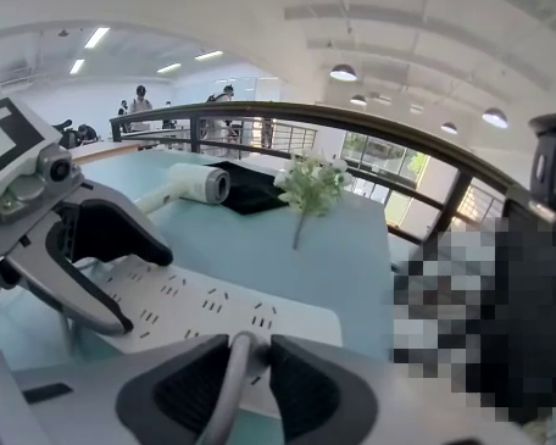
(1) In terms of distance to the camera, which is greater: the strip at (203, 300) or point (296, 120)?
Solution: Point (296, 120)
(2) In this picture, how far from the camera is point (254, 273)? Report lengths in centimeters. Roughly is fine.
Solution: 21 cm
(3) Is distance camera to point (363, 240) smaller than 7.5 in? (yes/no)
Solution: No
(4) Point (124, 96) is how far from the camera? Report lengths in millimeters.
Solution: 4074 mm
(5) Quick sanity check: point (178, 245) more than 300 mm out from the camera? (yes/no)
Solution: No
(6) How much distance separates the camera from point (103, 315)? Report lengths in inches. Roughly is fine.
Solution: 3 in
